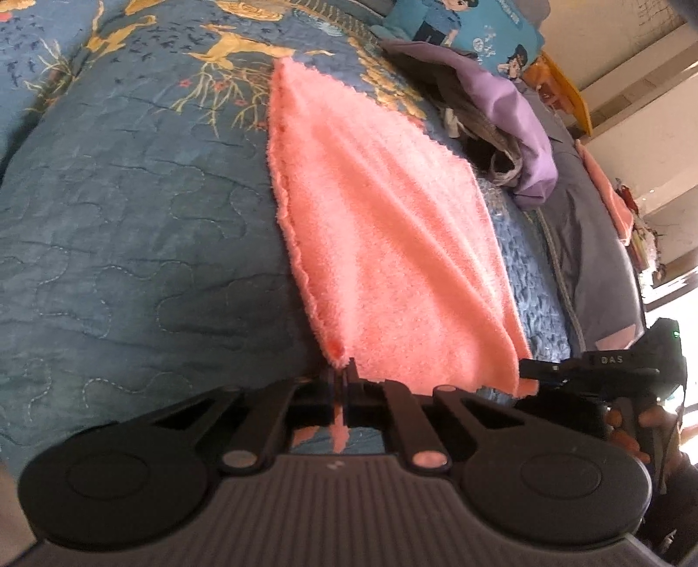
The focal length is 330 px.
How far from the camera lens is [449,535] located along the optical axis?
38mm

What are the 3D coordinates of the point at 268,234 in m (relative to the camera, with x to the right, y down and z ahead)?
(-0.039, -0.030, 0.188)

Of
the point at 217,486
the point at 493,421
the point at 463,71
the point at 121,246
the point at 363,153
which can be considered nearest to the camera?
the point at 217,486

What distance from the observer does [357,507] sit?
1.82 inches

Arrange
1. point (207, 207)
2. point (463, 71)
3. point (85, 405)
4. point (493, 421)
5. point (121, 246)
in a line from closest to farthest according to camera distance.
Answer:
1. point (493, 421)
2. point (85, 405)
3. point (121, 246)
4. point (207, 207)
5. point (463, 71)

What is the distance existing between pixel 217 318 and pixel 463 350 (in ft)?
0.610

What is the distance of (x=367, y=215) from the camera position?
222mm

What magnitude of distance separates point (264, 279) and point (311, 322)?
0.036 meters

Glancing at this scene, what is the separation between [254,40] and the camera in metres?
0.261

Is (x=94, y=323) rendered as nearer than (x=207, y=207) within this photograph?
Yes

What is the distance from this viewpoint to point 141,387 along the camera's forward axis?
126 mm

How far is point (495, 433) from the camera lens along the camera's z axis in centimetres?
6.3

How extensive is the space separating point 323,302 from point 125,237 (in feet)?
0.375

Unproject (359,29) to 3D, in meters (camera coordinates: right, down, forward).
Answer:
(0.046, -0.467, 0.452)

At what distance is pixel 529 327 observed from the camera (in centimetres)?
35.8

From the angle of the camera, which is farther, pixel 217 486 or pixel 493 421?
pixel 493 421

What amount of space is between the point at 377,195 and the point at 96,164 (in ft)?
0.637

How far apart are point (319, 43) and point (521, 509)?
1.490 ft

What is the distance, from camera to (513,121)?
37.0 centimetres

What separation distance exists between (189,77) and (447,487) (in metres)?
0.287

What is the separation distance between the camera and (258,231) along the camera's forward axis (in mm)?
185

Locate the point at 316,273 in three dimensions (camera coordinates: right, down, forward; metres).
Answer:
(-0.010, -0.007, 0.182)

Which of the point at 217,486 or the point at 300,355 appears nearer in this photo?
the point at 217,486
